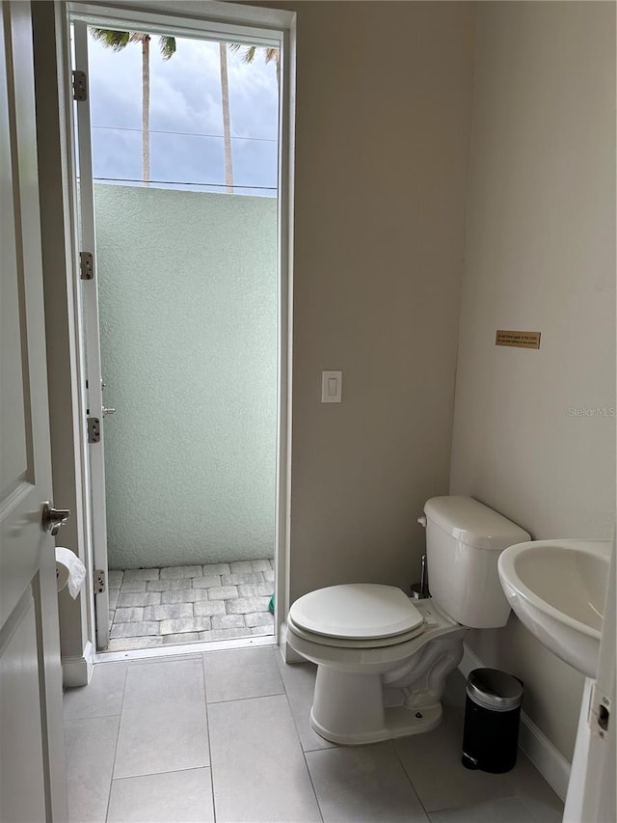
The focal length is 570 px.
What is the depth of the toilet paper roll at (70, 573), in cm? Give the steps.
Opposite edges: (68, 549), (73, 600)
True span ≈ 13.8 cm
Span in the image = √((73 − 68)² + (600 − 549)²) = 51 px
Depth = focal length × true span ÷ span in the image = 570 × 13.8 ÷ 51 = 154.2 cm
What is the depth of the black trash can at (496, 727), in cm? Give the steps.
Opposite edges: (496, 669), (486, 773)
True span ≈ 31.7 cm
Span in the image = √((496 − 486)² + (773 − 669)²) = 104 px
Depth = focal length × true span ÷ span in the image = 570 × 31.7 ÷ 104 = 173.7 cm
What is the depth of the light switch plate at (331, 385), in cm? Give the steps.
Opposite edges: (332, 370), (331, 403)
True span ≈ 12.4 cm
Span in the image = √((332 − 331)² + (403 − 370)²) = 33 px
Depth = focal length × true span ÷ span in the image = 570 × 12.4 ÷ 33 = 214.2 cm
